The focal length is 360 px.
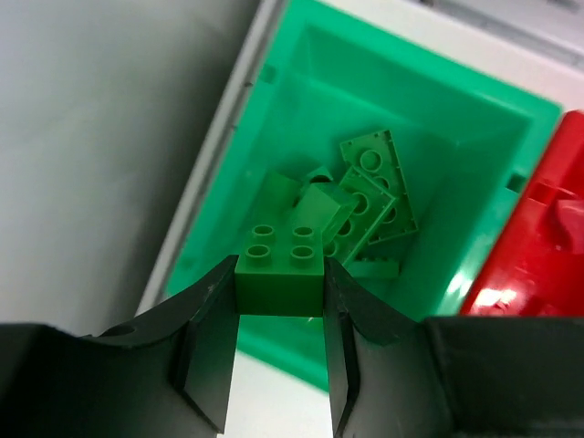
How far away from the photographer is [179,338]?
0.240 ft

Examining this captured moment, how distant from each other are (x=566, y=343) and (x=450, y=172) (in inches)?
7.45

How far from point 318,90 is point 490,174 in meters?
0.110

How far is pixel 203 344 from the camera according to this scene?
9.0 cm

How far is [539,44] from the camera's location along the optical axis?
225 mm

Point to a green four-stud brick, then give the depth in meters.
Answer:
[279,270], 0.124 meters

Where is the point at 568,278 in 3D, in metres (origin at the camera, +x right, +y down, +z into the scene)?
(0.166, 0.033, 0.213)

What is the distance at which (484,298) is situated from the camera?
0.484 feet

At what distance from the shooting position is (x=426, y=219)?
207 millimetres

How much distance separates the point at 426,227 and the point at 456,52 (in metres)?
0.109

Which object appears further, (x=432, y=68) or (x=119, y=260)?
(x=119, y=260)

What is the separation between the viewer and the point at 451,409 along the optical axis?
3.2 centimetres

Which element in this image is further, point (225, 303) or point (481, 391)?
point (225, 303)

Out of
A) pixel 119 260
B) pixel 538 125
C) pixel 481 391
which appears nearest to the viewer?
pixel 481 391

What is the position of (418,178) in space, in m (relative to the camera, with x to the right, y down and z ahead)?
(0.074, -0.027, 0.213)

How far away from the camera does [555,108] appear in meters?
0.137

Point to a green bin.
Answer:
(456, 136)

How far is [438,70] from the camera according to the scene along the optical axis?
0.141m

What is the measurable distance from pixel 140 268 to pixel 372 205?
20.9 centimetres
